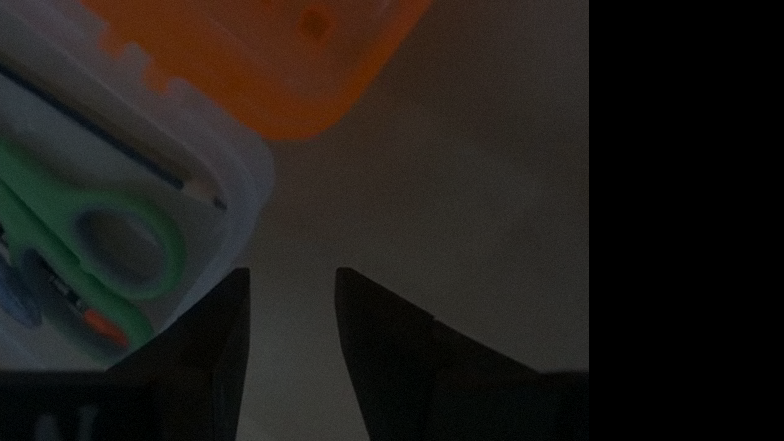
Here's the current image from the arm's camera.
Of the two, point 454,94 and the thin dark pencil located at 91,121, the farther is the thin dark pencil located at 91,121.
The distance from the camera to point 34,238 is 0.149 m.
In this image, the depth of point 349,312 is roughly 0.100 m.
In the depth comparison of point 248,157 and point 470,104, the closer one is point 470,104.
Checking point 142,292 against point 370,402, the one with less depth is point 370,402.
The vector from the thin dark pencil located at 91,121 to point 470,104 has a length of 0.116 m.
